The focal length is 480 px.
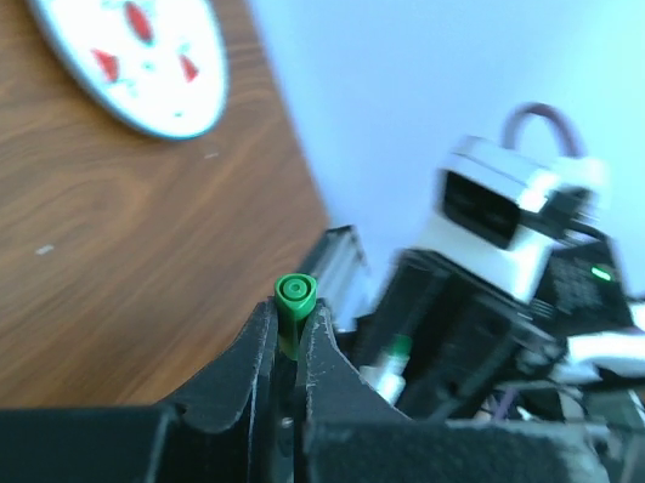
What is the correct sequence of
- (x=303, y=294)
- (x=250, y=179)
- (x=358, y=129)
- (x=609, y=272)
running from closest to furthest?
1. (x=303, y=294)
2. (x=609, y=272)
3. (x=250, y=179)
4. (x=358, y=129)

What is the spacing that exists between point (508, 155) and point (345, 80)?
0.522 m

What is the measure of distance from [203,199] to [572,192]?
317mm

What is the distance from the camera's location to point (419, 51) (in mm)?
638

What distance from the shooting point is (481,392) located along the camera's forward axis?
0.733ft

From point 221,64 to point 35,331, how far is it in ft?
1.037

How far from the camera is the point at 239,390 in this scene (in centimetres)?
8.2

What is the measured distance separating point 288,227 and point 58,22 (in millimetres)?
328

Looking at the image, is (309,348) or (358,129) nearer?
(309,348)

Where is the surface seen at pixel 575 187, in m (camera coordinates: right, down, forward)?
(0.108, -0.023, 0.202)

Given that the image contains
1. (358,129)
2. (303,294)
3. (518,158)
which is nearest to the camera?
(303,294)

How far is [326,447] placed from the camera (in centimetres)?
3.3

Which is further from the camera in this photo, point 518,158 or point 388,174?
point 388,174

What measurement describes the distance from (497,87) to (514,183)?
0.491 m

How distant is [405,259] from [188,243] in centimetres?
23.5

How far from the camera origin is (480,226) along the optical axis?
221mm

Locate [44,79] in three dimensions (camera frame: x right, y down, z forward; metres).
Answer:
(-0.180, -0.105, 0.301)

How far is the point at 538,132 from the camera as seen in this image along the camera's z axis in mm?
624

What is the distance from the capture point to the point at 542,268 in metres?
0.276

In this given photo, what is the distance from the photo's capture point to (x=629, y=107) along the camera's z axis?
58.6cm

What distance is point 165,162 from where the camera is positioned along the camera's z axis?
39.4cm

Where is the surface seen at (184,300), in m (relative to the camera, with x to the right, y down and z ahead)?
(-0.111, 0.047, 0.380)

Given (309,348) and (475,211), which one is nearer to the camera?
(309,348)
